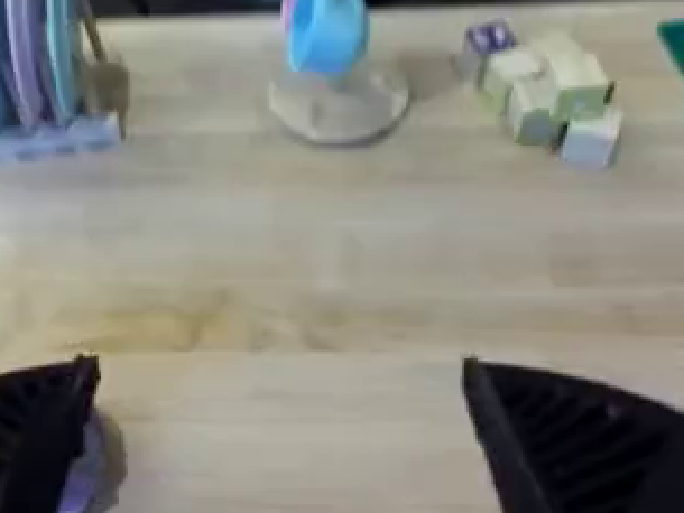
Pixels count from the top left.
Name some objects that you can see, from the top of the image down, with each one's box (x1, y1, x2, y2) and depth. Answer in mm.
- lego brick: [460, 20, 518, 85], 580 mm
- wooden block: [480, 47, 543, 114], 561 mm
- wooden block: [547, 54, 614, 121], 506 mm
- mug stand: [269, 63, 410, 146], 582 mm
- wooden block: [507, 74, 558, 146], 539 mm
- lego brick: [558, 108, 623, 168], 529 mm

